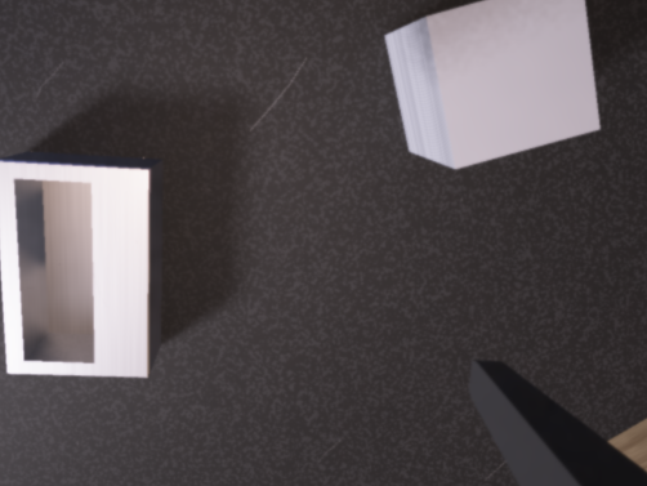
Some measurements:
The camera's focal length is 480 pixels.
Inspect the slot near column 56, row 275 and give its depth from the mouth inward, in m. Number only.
0.020

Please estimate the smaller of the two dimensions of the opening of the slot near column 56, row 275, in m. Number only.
0.024

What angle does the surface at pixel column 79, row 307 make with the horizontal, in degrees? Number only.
0

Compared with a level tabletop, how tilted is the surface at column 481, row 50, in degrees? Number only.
0

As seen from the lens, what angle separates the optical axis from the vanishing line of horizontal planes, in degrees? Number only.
71

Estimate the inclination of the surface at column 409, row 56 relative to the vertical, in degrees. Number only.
0

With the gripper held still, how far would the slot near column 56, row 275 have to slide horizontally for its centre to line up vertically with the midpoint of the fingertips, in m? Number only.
0.060

